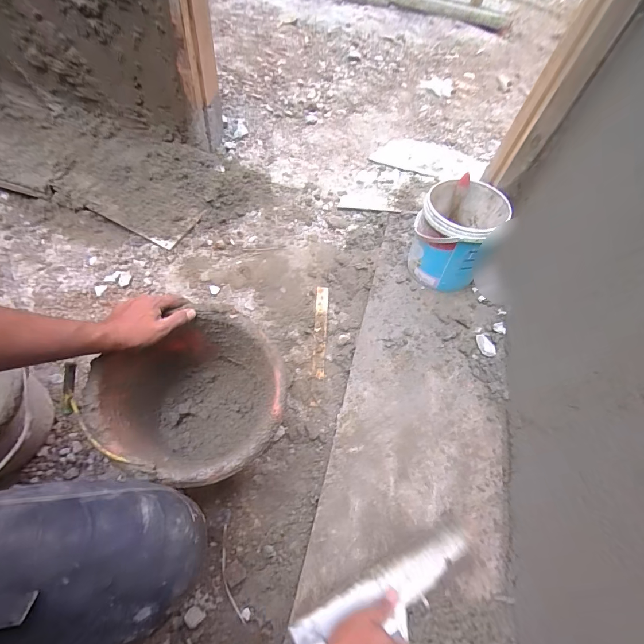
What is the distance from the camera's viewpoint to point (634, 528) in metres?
0.377

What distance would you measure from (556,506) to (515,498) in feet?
0.311

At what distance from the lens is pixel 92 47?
88.0 cm

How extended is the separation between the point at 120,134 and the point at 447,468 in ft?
3.928

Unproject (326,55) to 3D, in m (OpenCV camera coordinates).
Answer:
(0.020, -1.156, 1.568)

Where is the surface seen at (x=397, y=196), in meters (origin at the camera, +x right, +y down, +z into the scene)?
(0.224, -0.374, 1.061)

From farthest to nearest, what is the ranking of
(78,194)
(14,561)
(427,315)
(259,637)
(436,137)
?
(436,137) → (78,194) → (427,315) → (259,637) → (14,561)

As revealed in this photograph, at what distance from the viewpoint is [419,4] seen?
2.131 meters

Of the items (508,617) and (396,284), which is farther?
(396,284)

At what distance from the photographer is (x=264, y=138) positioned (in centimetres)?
114.0

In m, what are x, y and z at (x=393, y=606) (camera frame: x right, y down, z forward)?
(0.095, 0.378, 0.454)

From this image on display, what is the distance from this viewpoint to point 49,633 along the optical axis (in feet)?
0.972

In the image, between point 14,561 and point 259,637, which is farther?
point 259,637

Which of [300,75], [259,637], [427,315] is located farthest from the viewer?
[300,75]

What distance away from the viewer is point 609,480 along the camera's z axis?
42.6cm

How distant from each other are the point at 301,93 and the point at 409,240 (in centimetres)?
81.8

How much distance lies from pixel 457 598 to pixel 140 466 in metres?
0.500

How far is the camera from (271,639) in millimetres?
510

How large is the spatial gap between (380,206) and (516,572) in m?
0.894

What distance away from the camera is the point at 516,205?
36.73 inches

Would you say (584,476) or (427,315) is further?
(427,315)

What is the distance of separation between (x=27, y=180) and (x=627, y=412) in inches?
51.46

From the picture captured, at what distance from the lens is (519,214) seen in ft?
3.079
